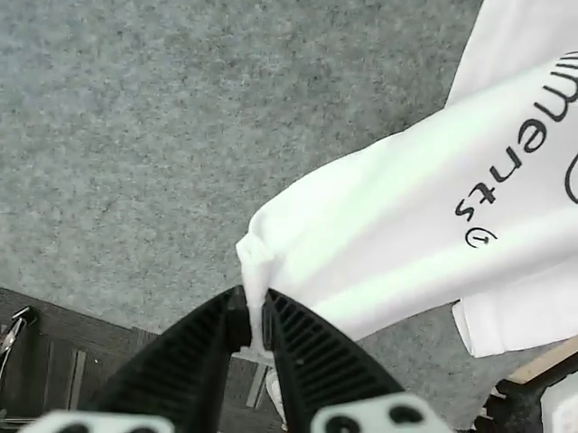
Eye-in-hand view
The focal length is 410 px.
Can you tell how far the spot at pixel [74, 345] is from the camera? A rough figure will do. around 117 centimetres
Tell me how far it is between the spot at pixel [438, 342] and the spot at pixel [528, 293]. A rough figure will do. around 6 centimetres
Where along the depth axis is the spot at pixel [528, 293], counting from the camera? A rough figure will do. around 21 centimetres
What's the z-distance of the spot at pixel [180, 223] from the camera? A rough figure will do. around 24 centimetres
Between the spot at pixel [180, 223] and the spot at pixel [535, 350], how far is it? A rough figure will do. around 22 centimetres
